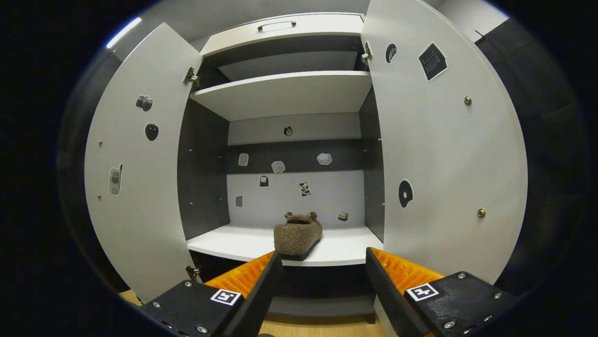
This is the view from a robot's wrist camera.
In this image, is the point at (382, 135) over 40 cm away from the camera? True or false?
Answer:
false
Seen from the camera, which is farther off, the point at (208, 56) or the point at (429, 265)? Answer in a sentence.
Answer:
Of the pair the point at (208, 56) and the point at (429, 265), the one farther out is the point at (208, 56).
is the point at (429, 121) nearer to camera compared to the point at (317, 183)
True or false?
Answer:
true
How far is the point at (338, 124) from me, looking through this camera? Roughly is fine. Answer in a sentence.
Answer:
In this image, the depth of the point at (338, 124) is roughly 63 cm.
